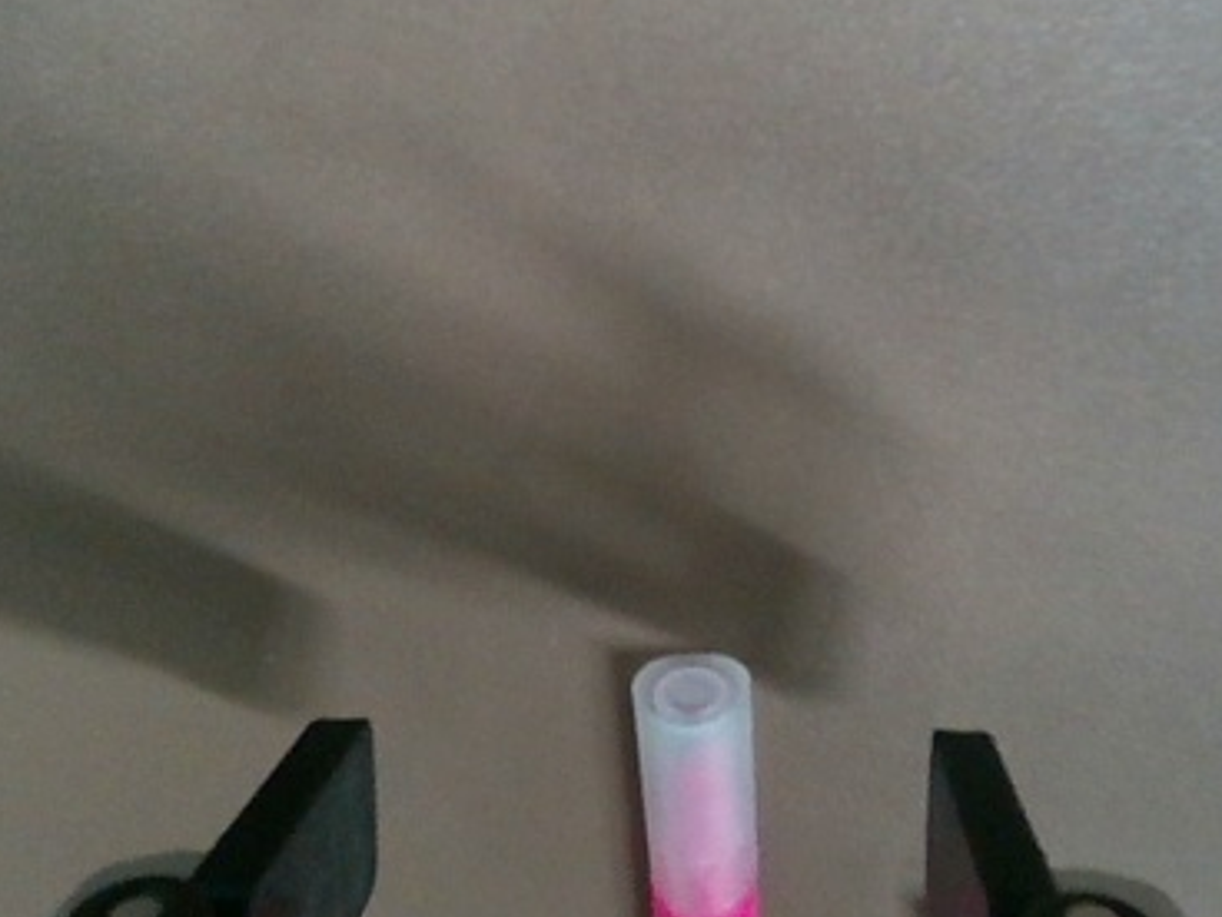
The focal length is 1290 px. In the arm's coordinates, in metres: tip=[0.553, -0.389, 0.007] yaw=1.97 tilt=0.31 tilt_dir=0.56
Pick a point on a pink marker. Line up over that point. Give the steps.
Pink marker: pixel (705, 862)
Going straight down, the gripper lands at: (649, 796)
Offset right in the picture ~ 0.007 m
Offset up in the picture ~ -0.011 m
Picture right, in the arm's axes = (cos(yaw), sin(yaw)) = (cos(1.97), sin(1.97)) = (-0.389, 0.921)
Picture up, in the arm's axes = (-sin(yaw), cos(yaw)) = (-0.921, -0.389)
Move = offset right * picture right + offset up * picture up = 0.007 * (-0.389, 0.921) + (-0.011) * (-0.921, -0.389) = (0.007, 0.011) m
Goal = tip + move = (0.553, -0.389) + (0.007, 0.011) = (0.560, -0.378) m
Length of the move = sqrt(0.007**2 + 0.011**2) = 0.013 m
Lined up already (within 0.02 m)? 0.013 < 0.02, so yes
